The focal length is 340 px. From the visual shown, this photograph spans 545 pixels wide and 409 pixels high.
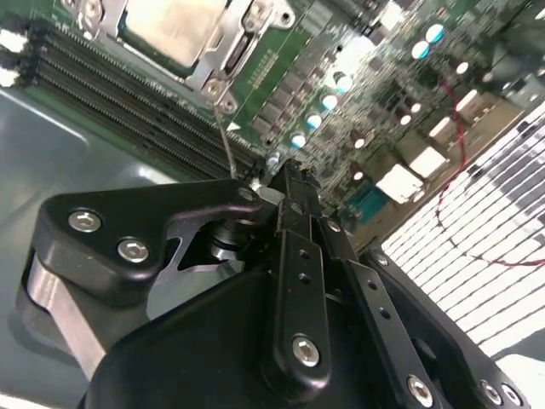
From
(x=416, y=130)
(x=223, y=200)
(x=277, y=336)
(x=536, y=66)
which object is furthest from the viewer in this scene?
(x=416, y=130)

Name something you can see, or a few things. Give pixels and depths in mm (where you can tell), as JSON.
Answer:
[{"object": "thin wire locking lever", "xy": [226, 141]}, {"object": "silvery cpu cover", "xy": [243, 38], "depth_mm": 173}]

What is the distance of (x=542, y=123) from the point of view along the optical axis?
19.7 centimetres

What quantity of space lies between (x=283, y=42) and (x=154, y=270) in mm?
150

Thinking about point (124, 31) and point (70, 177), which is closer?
point (124, 31)

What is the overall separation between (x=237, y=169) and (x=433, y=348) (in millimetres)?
155

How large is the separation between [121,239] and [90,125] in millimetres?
164

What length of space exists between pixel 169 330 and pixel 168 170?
0.563 ft

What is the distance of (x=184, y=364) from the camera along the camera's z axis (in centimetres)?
5.7

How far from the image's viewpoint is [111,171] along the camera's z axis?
0.201 m

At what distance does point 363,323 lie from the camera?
7.9 cm

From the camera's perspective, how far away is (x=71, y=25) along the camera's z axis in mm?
175

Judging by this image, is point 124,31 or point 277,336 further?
point 124,31

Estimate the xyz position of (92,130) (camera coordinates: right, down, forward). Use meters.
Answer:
(-0.109, -0.044, 0.205)

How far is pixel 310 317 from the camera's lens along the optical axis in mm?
70

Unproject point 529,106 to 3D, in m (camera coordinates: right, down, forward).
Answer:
(0.124, -0.046, 0.160)

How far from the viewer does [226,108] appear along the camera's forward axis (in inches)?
7.76

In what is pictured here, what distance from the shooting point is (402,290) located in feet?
0.340
